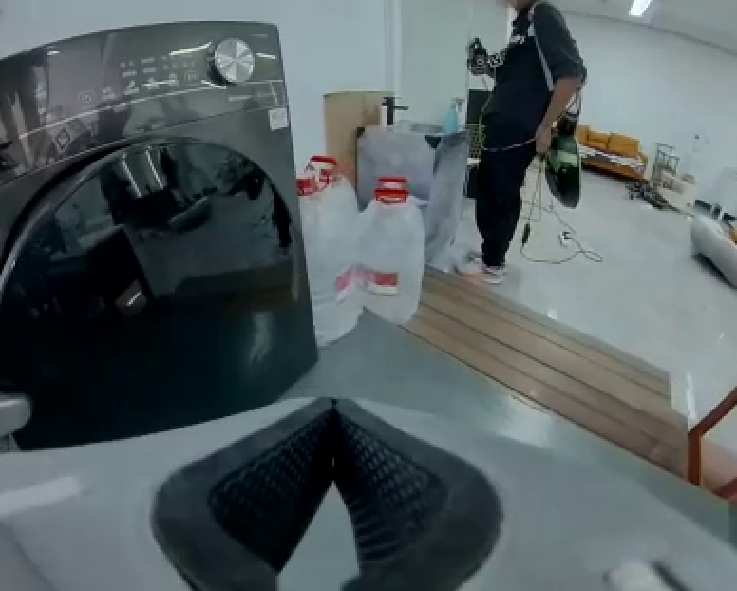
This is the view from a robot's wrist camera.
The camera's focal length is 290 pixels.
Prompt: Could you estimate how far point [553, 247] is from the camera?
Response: 203.5 cm.

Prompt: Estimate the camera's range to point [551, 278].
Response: 171.9 cm.

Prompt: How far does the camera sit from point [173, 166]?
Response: 29.8 cm.

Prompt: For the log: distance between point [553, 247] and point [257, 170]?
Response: 230.4 cm.

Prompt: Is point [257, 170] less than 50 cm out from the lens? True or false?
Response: True.

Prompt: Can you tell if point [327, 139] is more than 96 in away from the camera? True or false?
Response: False.

